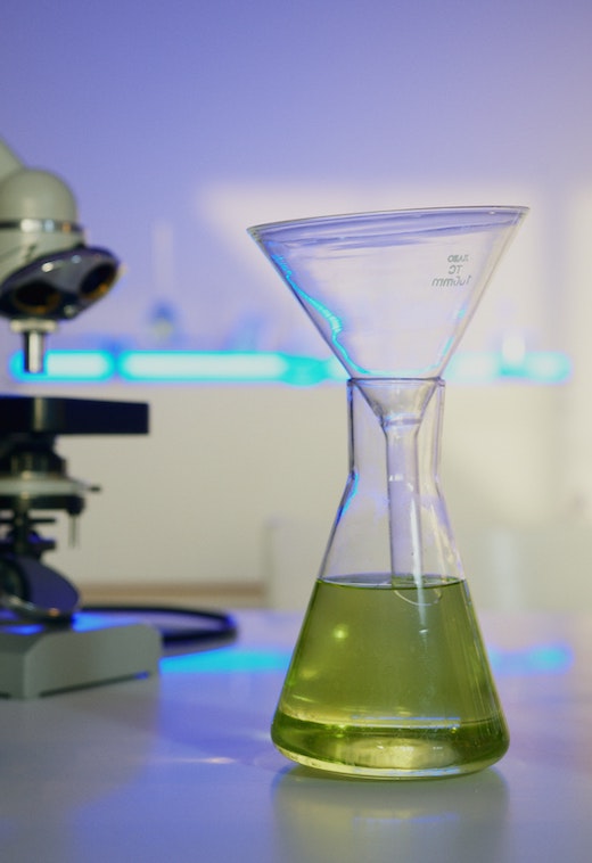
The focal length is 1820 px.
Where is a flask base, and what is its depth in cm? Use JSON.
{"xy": [392, 747], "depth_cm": 65.2}
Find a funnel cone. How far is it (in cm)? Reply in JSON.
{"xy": [391, 280], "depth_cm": 65.5}
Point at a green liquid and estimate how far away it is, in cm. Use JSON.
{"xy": [389, 683], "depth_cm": 65.4}
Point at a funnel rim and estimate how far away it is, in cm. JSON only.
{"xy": [391, 219], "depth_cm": 64.6}
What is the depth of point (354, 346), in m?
0.67
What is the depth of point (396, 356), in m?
0.67
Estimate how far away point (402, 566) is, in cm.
67.1
